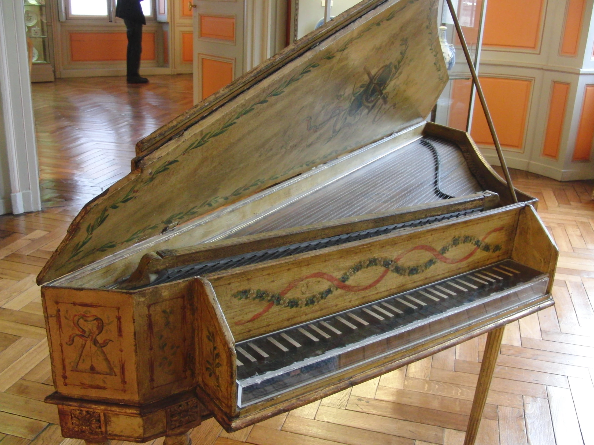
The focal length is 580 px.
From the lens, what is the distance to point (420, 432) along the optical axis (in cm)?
207

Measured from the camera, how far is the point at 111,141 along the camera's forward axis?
5.43 metres

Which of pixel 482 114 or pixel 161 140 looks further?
pixel 482 114

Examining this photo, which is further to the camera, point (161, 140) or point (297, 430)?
point (297, 430)

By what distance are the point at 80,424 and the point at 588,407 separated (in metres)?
1.92

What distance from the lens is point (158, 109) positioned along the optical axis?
22.8 feet

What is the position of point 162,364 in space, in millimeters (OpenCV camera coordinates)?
(-262, 275, 1127)

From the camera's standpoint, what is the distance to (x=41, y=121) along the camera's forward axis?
5.96m

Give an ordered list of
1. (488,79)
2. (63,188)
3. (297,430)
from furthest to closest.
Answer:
(488,79) > (63,188) > (297,430)

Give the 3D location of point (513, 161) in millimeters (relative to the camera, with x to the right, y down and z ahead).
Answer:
(1997, -563, 5363)

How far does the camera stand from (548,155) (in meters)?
5.12

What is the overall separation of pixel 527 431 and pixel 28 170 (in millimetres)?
3214

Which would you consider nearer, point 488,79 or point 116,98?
point 488,79

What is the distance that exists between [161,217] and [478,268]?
3.06 feet

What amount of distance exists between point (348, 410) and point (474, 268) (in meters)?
0.82

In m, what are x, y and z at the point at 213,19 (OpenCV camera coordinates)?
(-0.74, -1.81, 5.17)

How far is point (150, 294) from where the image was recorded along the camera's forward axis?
1.06 meters

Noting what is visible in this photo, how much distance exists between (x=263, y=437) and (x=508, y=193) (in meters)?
1.20

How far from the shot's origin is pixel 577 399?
2.29 meters

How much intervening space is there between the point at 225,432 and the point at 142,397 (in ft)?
3.24

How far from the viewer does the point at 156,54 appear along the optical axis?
9961mm

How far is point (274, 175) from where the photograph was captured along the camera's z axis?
1.73 m

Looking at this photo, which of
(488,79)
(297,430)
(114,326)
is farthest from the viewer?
(488,79)
